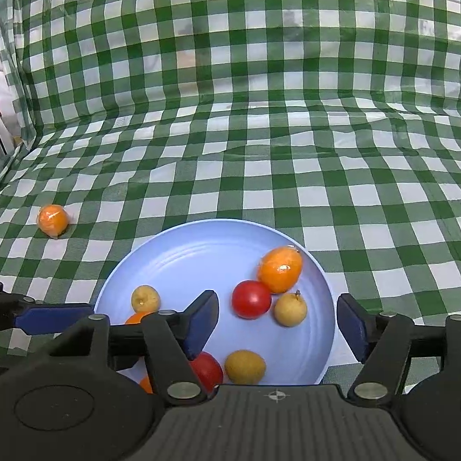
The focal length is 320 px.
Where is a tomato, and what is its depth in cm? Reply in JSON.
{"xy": [251, 298], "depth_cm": 24.5}
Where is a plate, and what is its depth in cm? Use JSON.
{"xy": [179, 262], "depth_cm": 29.0}
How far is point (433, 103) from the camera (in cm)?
52.2
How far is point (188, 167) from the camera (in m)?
0.398
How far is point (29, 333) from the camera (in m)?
0.134
